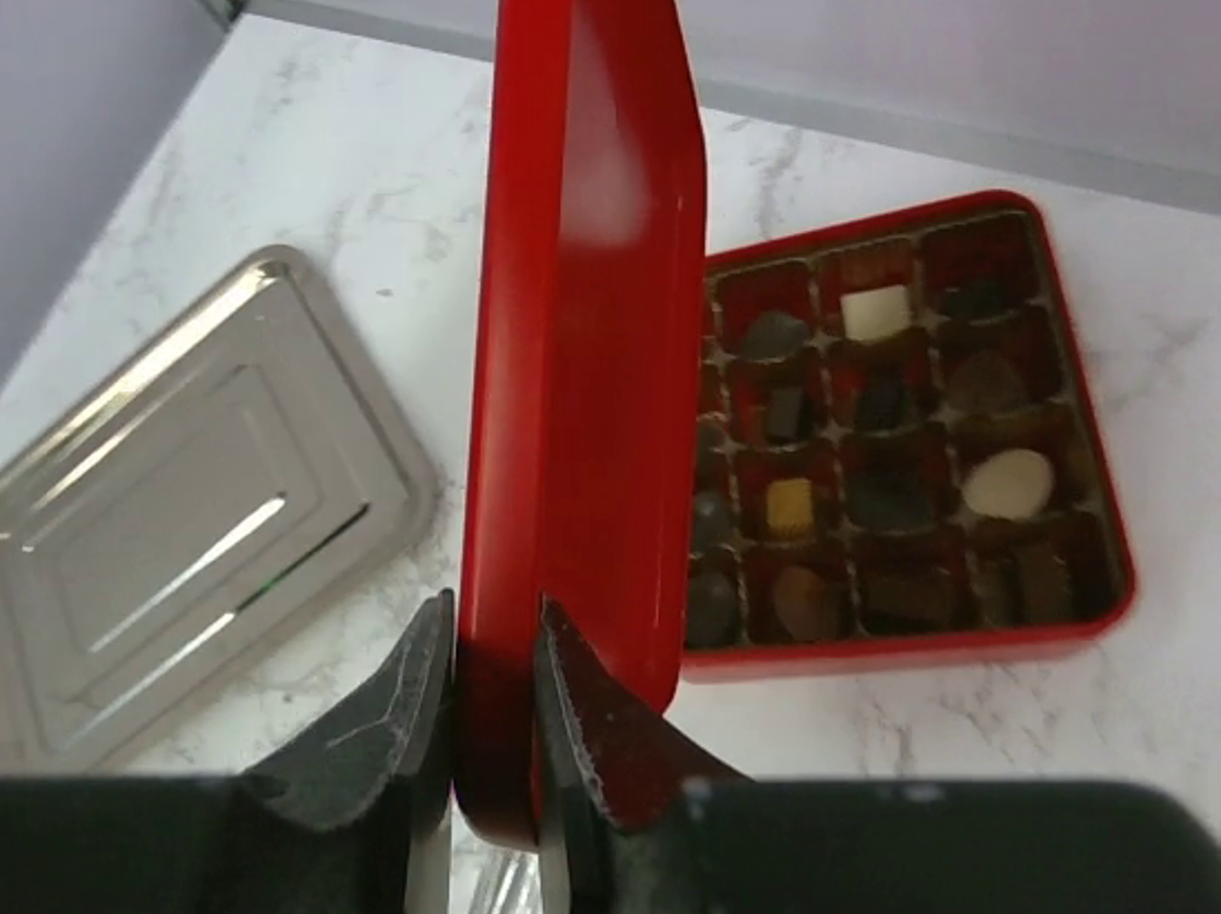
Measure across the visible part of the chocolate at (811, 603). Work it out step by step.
Actual span ≈ 2.6 cm
Opposite edges: (772, 603), (839, 603)
Span in pixels = 839 - 772 = 67 px
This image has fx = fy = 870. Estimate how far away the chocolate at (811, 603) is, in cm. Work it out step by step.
Depth = focal length * actual span / span in pixels = 870 * 2.6 / 67 = 33.8 cm
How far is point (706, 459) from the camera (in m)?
0.377
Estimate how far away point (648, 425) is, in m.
0.215
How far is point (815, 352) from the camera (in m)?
0.371
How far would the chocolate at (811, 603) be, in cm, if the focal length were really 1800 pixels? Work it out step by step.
Depth = focal length * actual span / span in pixels = 1800 * 2.6 / 67 = 69.9 cm
